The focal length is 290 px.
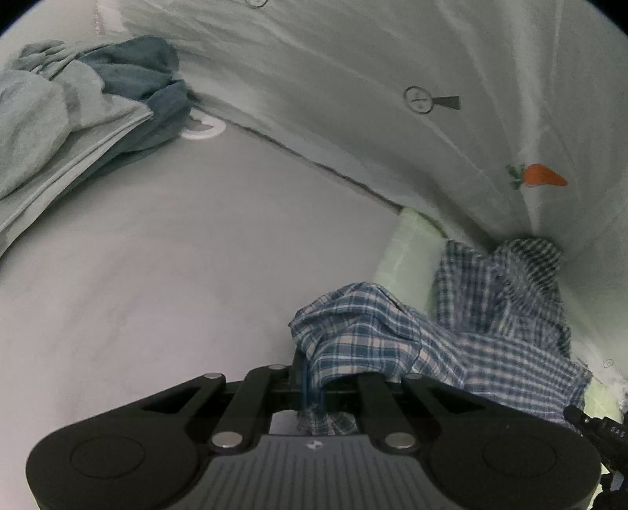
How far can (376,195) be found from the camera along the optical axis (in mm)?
311

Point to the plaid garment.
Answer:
[393,337]

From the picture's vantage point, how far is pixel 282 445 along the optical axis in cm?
5.7

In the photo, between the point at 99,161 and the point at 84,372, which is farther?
the point at 99,161

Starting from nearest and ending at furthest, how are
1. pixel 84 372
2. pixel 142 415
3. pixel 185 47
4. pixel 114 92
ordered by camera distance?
1. pixel 142 415
2. pixel 84 372
3. pixel 114 92
4. pixel 185 47

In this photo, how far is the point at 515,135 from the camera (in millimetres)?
205

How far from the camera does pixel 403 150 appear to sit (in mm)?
274

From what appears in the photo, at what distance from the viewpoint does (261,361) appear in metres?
0.181

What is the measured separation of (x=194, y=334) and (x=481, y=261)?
0.269 m

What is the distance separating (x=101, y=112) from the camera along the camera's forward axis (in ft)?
0.523

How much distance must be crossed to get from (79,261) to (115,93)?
15.7 centimetres

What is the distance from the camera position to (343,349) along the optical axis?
0.111m

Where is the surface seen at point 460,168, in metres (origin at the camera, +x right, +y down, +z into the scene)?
(0.153, -0.116, 0.264)

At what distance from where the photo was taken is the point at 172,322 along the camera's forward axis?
175mm

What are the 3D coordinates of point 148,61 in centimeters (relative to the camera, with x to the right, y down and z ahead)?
(-18.8, -25.0, 22.6)

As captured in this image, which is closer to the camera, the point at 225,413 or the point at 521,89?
the point at 225,413

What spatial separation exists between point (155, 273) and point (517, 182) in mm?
347

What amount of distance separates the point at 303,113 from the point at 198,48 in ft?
0.481
